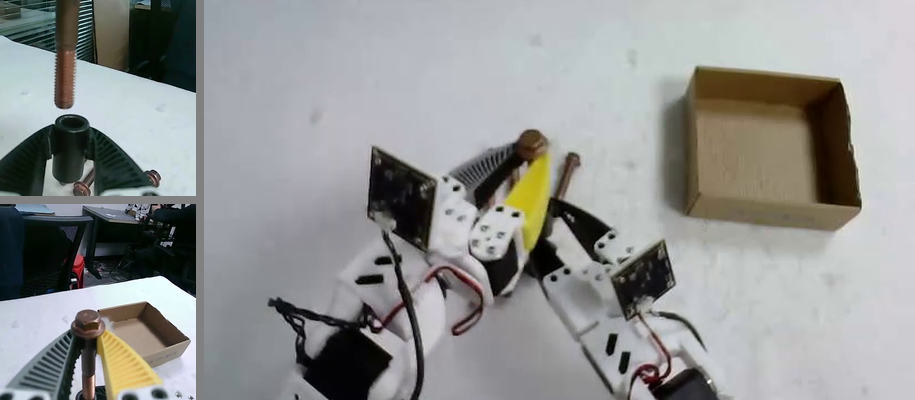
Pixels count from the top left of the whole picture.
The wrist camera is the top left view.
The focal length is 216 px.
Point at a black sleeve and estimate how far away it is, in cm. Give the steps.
Pixel: (71, 148)
Endpoints: (54, 145), (86, 153)
Span in pixels = √((86 − 54)² + (153 − 145)²) = 33 px
True span ≈ 1.9 cm
Distance = focal length × true span ÷ span in pixels = 216 × 1.9 ÷ 33 = 12.4 cm
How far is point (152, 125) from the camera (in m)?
0.364
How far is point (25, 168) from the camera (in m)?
0.093
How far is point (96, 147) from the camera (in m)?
0.108
